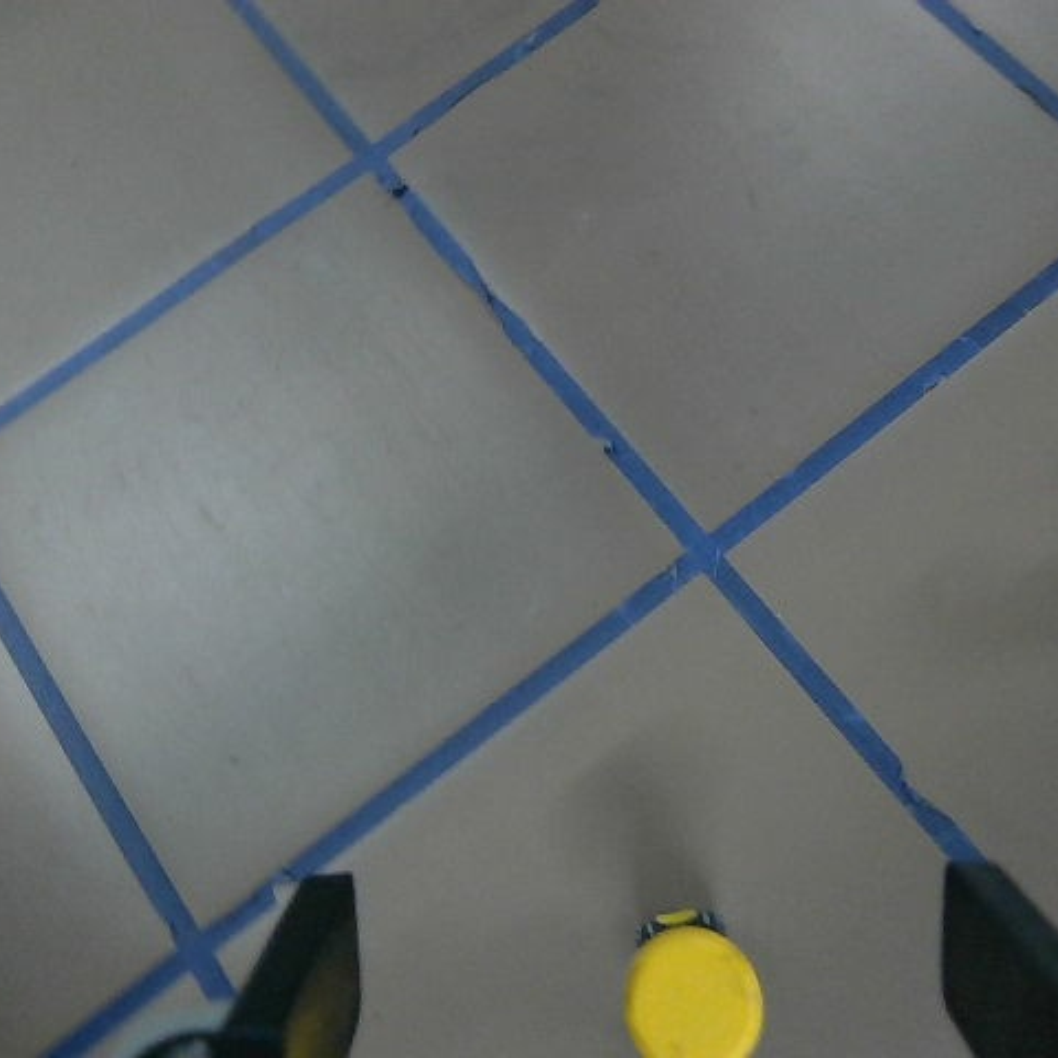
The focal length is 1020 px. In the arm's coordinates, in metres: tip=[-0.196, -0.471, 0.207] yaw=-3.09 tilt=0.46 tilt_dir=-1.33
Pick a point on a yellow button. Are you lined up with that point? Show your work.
Yellow button: pixel (693, 986)
Where the gripper would land: (666, 904)
Error right in the image ~ 0.007 m
Error up in the image ~ -0.022 m
Image right, in the arm's axes = (cos(yaw), sin(yaw)) = (cos(-3.09), sin(-3.09)) = (-0.999, -0.052)
Image up, in the arm's axes = (-sin(yaw), cos(yaw)) = (0.052, -0.999)
Move = error right * image right + error up * image up = 0.007 * (-0.999, -0.052) + (-0.022) * (0.052, -0.999) = (-0.008, 0.022) m
Target = tip + move = (-0.196, -0.471) + (-0.008, 0.022) = (-0.204, -0.449) m
Distance to move = sqrt((-0.008)**2 + 0.022**2) = 0.023 m
Lined up (within 0.02 m)? 0.023 >= 0.02, so no
